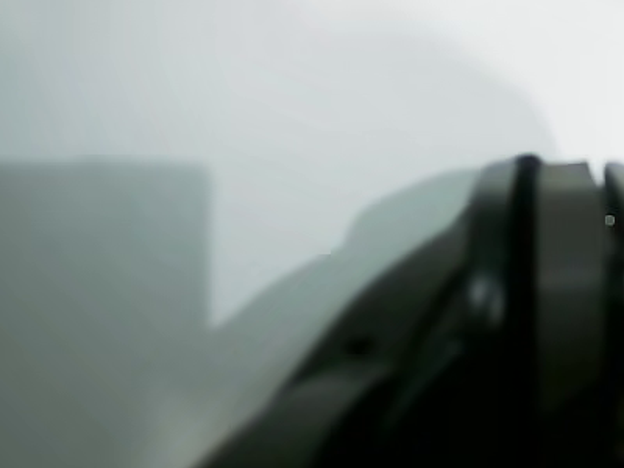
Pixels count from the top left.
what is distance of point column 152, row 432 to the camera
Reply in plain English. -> The z-distance from the camera to point column 152, row 432 is 13.4 cm.
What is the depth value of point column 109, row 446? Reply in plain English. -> Relative to the camera, point column 109, row 446 sits at a depth of 13.5 cm.
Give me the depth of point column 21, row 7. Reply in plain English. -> The camera's distance to point column 21, row 7 comes out to 13.6 cm.
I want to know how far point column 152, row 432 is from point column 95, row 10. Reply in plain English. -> A straight line from point column 152, row 432 to point column 95, row 10 would be 6.1 cm long.
